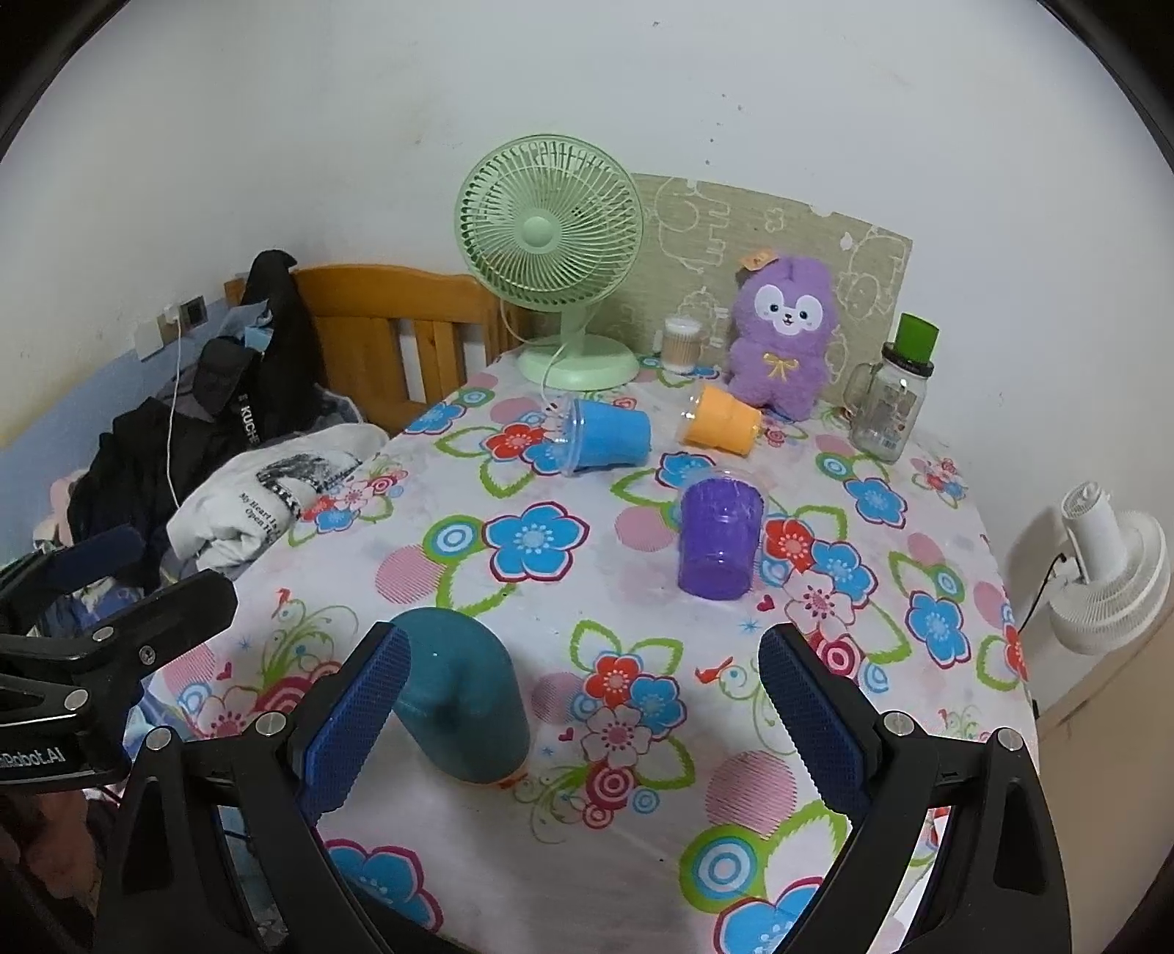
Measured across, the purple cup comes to 6 cm.
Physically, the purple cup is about 10 cm in length.
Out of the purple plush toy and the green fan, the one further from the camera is the purple plush toy.
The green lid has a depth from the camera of 40 cm.
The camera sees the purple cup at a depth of 32 cm.
